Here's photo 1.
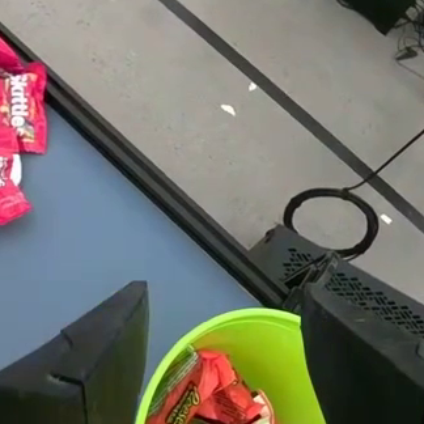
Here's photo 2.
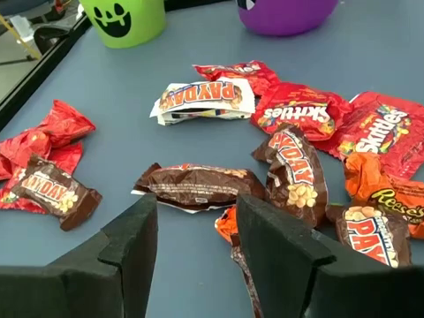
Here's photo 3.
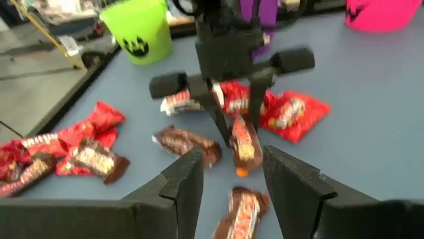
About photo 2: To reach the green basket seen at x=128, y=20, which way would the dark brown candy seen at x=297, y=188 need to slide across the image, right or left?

left

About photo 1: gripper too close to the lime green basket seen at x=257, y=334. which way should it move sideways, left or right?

left

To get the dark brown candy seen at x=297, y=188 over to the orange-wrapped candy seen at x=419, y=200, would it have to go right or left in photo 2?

right

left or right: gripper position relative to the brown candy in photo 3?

left

